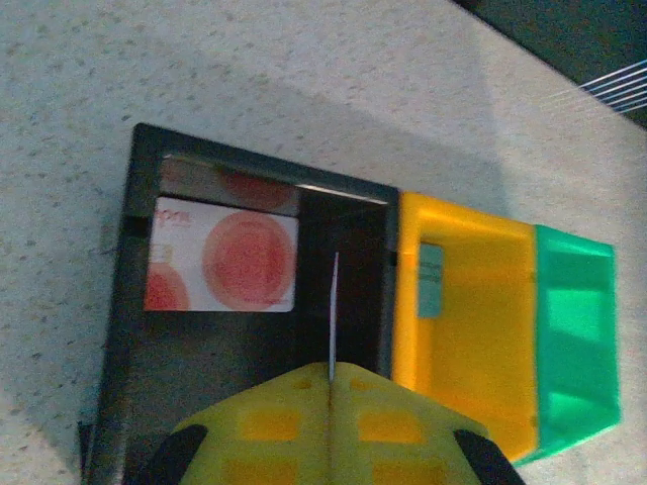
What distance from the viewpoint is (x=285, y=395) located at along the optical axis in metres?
0.074

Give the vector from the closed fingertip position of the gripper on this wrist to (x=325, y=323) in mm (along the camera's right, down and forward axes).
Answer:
(0, 11, 124)

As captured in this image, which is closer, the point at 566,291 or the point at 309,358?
the point at 309,358

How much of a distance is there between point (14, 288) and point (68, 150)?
0.067 m

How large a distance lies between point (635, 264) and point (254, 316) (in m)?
0.564

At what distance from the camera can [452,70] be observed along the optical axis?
13.65 inches

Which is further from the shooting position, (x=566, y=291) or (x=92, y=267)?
(x=566, y=291)

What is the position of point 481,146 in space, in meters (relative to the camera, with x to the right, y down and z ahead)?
(0.146, -0.089, 0.362)

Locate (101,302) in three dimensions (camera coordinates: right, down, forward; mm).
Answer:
(-106, 29, 187)

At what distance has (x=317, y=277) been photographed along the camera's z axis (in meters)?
0.225

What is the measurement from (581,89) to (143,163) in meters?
0.547

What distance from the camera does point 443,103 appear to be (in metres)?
0.336

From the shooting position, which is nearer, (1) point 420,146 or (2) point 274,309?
(2) point 274,309

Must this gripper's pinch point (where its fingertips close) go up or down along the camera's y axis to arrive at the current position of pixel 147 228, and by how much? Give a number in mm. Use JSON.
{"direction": "up", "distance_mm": 38}

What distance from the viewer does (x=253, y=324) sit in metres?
0.223

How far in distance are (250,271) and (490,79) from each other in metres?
0.313

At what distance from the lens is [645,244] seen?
56.0 cm

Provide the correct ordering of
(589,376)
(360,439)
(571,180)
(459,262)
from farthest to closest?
(571,180), (589,376), (459,262), (360,439)

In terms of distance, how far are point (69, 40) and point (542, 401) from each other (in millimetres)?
328

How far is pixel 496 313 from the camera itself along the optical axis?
0.260 meters

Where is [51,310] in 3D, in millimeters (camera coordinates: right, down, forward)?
(-123, 31, 176)

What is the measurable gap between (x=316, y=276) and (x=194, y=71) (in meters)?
0.134

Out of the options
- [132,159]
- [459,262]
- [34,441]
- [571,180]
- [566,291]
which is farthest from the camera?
[571,180]

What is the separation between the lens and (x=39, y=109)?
0.587 feet

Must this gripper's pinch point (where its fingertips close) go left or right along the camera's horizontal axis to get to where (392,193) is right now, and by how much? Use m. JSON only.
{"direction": "right", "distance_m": 0.032}

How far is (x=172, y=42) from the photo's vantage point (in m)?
0.214

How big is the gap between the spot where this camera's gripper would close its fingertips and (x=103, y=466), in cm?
7.7
